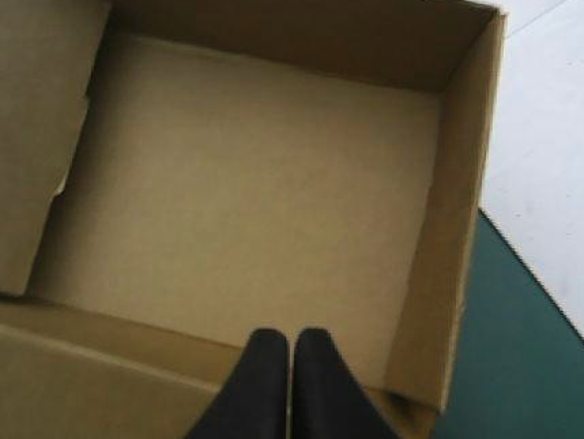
which one is more distant pixel column 48, row 341 or the tray at column 242, row 198
Answer: The tray at column 242, row 198
What distance is pixel column 4, row 29 from the camera at, in centimetres?
Answer: ~31.6 cm
Compute the depth of pixel column 328, row 319 in camera coordinates. (in centimetres)
Answer: ~35.8 cm
Please tell me the depth of pixel column 294, row 311 as seen from the camera. (in centimetres)
Answer: ~36.0 cm
